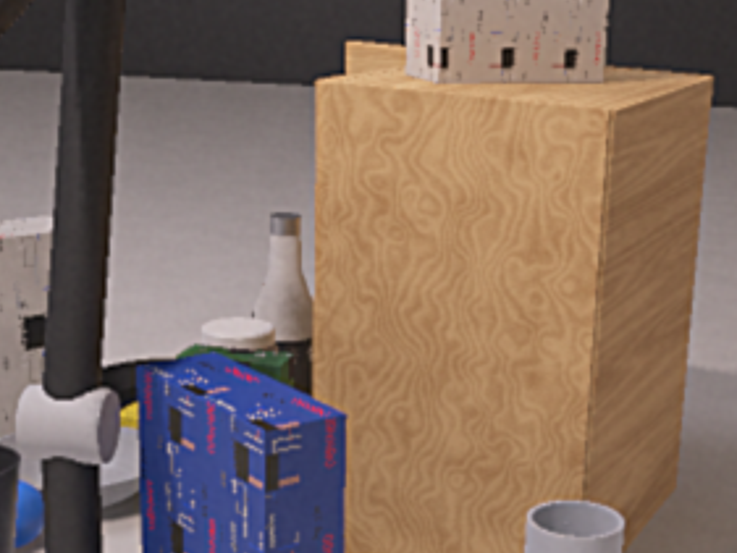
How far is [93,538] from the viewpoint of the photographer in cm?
108.9

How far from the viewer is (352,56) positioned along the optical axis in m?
1.488

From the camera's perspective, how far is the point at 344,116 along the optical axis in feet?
3.806

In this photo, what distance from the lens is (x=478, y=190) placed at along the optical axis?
1123 millimetres

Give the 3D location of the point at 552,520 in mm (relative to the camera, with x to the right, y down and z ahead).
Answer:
(135, 181, 1102)

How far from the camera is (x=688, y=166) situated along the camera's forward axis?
50.55 inches

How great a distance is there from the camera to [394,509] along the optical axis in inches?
47.73

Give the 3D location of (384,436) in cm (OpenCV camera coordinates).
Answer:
(1.2, 12.8, 120.3)

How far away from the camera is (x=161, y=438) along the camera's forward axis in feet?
3.435

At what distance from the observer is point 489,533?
46.38 inches

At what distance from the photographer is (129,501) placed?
136.1cm

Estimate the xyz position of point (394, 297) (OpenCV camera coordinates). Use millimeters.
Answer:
(20, 16, 1173)
